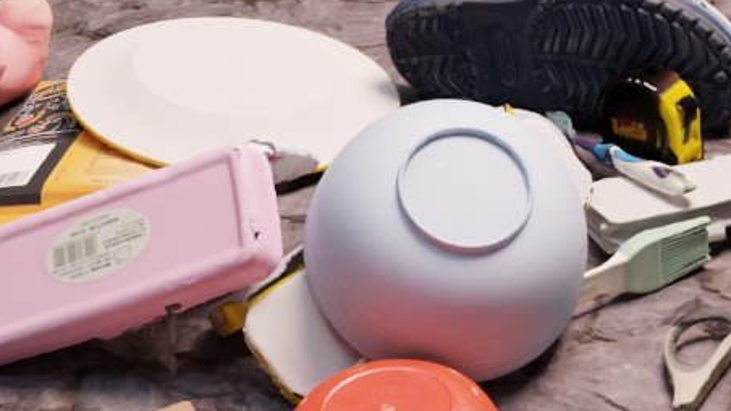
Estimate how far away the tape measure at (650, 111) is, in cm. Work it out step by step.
Edges: (598, 118), (701, 118)
Physical span parallel to the image plane ≈ 6.4 cm
Span in pixels = 701 − 598 = 103 px
Focal length ≈ 1480 px
Depth = focal length × physical span ÷ span in pixels = 1480 × 6.4 ÷ 103 = 92.0 cm
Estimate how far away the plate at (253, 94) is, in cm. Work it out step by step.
Edges: (66, 85), (398, 98)
Physical span parallel to the image plane ≈ 22.9 cm
Span in pixels = √((398 − 66)² + (98 − 85)²) = 332 px
Depth = focal length × physical span ÷ span in pixels = 1480 × 22.9 ÷ 332 = 102.1 cm
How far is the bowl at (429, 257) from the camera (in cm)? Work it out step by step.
Edges: (303, 239), (588, 239)
Physical span parallel to the image plane ≈ 14.2 cm
Span in pixels = 588 − 303 = 285 px
Depth = focal length × physical span ÷ span in pixels = 1480 × 14.2 ÷ 285 = 73.7 cm
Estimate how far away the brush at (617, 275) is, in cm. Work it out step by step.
Edges: (447, 365), (709, 219)
Physical span parallel to the image plane ≈ 15.8 cm
Span in pixels = √((709 − 447)² + (365 − 219)²) = 300 px
Depth = focal length × physical span ÷ span in pixels = 1480 × 15.8 ÷ 300 = 77.9 cm
